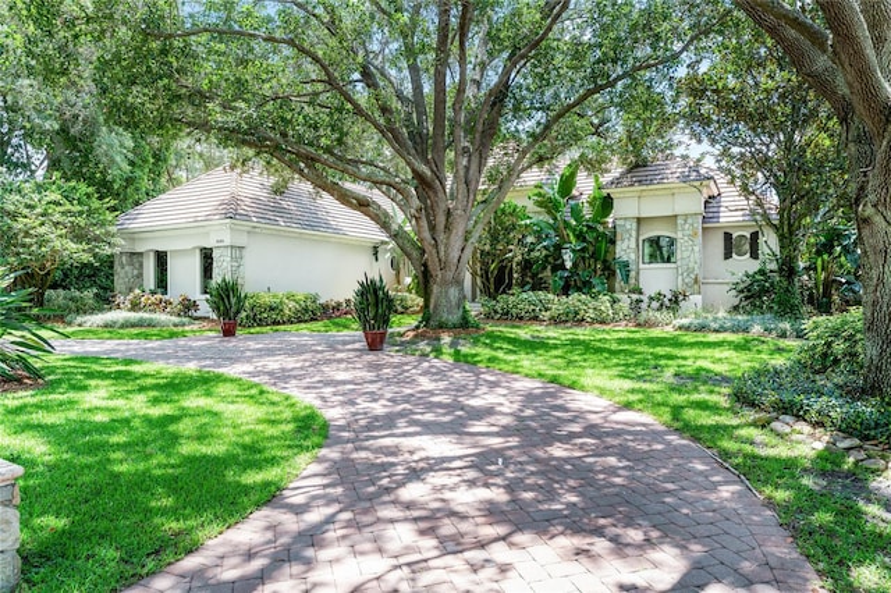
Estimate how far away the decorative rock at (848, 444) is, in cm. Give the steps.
Endpoints: (835, 445), (862, 442)
True size ≈ 23.4 cm
Size in the image = sqrt((862 - 835)^2 + (445 - 442)^2) = 27 px
Focal length ≈ 570 px
Distance from the camera = focal length * true size / size in the image = 570 * 23.4 / 27 = 494.0 cm
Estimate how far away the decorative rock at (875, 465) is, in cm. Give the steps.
Endpoints: (860, 462), (890, 467)
True size ≈ 25.1 cm
Size in the image = sqrt((890 - 860)^2 + (467 - 462)^2) = 30 px
Distance from the camera = focal length * true size / size in the image = 570 * 25.1 / 30 = 476.9 cm
